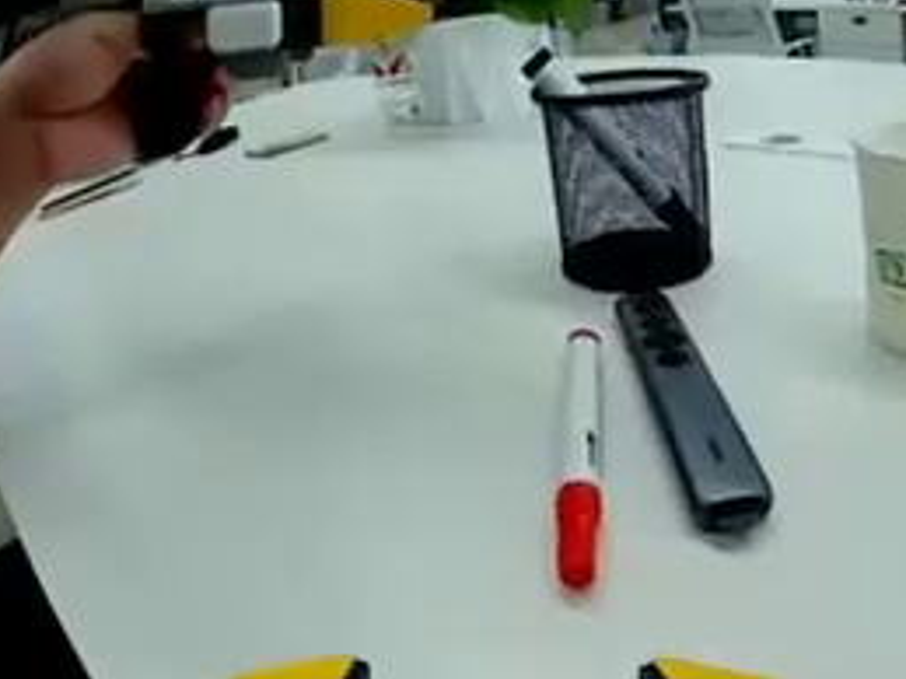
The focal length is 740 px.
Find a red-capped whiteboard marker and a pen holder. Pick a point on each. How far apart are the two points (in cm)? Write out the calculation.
Red-capped whiteboard marker: pixel (582, 355), depth ≈ 27.8 cm
Pen holder: pixel (627, 159), depth ≈ 32.9 cm
Difference in the image plane ≈ 9.3 cm
Depth difference = 32.9 − 27.8 = 5.1 cm
Distance = √(difference in the image plane² + depth difference²) = √(9.3² + 5.1²) = 10.6 cm
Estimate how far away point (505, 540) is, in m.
0.21
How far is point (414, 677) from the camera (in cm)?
17.2
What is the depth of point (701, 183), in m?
0.35
